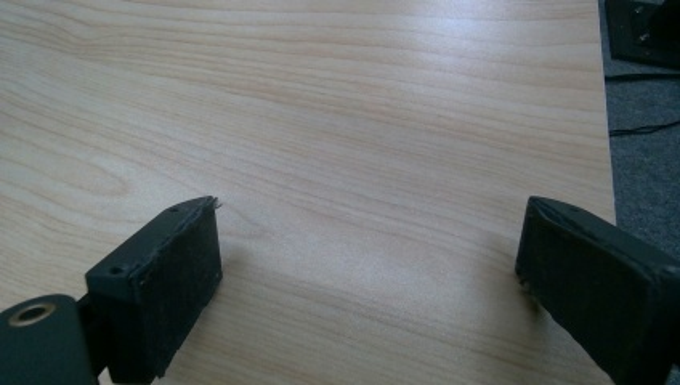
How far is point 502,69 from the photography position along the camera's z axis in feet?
0.448

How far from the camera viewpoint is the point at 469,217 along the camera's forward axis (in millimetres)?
108

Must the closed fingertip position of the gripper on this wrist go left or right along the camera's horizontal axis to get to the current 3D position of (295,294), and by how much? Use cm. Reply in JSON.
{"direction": "left", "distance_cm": 2.1}

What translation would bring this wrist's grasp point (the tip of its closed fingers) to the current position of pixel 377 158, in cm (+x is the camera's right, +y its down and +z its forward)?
(0.4, -1.8, 0.6)

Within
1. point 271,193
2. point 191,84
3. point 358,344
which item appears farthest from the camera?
point 191,84

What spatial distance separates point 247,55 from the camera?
141mm

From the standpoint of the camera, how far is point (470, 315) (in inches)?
3.73

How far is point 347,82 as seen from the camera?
134 millimetres

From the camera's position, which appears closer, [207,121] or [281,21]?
[207,121]

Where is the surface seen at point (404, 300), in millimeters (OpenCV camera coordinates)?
(18, 30, 97)

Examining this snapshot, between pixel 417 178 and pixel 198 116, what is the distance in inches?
3.22

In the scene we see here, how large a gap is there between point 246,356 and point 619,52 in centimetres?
137.1

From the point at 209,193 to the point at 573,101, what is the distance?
0.135 meters

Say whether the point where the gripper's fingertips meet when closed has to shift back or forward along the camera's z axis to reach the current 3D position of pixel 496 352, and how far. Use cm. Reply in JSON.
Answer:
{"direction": "back", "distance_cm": 2.2}

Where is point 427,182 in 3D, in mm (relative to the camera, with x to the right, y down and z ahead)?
(29, -3, 114)

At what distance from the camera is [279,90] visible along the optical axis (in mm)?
133

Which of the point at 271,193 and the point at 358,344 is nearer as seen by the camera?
the point at 358,344

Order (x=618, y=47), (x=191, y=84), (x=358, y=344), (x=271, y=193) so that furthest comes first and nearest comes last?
1. (x=618, y=47)
2. (x=191, y=84)
3. (x=271, y=193)
4. (x=358, y=344)

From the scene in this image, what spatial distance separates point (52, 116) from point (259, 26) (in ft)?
0.284

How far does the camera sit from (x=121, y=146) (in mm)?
122

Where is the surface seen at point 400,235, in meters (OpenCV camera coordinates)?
(0.018, 0.013, 0.105)

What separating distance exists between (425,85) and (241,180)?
0.077 m

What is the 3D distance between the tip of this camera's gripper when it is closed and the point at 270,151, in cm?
3.9

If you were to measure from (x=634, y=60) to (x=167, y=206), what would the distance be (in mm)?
1370

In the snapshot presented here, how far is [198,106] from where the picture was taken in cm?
12.9

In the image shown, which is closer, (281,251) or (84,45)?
(281,251)

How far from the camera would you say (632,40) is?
3.471ft
